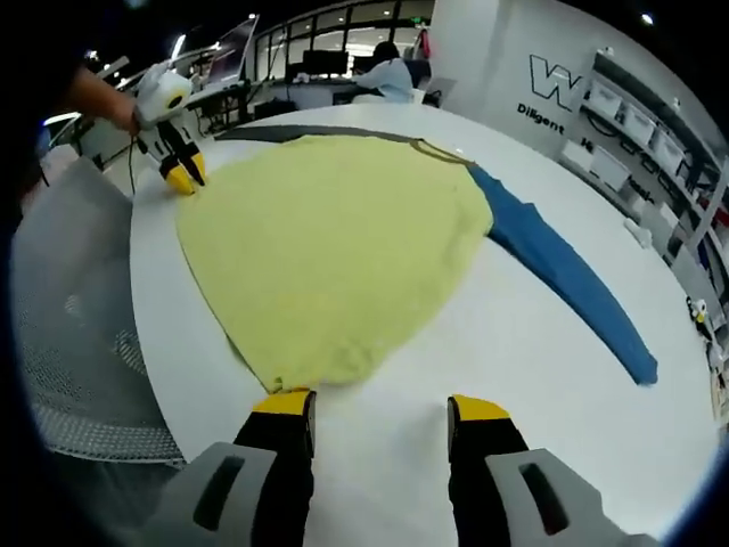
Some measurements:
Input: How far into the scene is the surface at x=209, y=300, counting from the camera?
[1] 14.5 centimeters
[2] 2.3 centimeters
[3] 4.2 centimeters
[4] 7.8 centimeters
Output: [1] 14.5 centimeters
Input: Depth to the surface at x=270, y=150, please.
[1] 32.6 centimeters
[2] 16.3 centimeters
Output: [1] 32.6 centimeters
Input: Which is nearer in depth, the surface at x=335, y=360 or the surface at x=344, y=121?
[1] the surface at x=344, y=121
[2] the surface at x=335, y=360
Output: [2] the surface at x=335, y=360
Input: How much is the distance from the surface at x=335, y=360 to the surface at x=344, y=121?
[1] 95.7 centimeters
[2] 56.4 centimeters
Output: [2] 56.4 centimeters
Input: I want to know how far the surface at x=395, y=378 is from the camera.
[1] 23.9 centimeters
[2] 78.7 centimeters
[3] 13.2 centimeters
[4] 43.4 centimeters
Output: [3] 13.2 centimeters
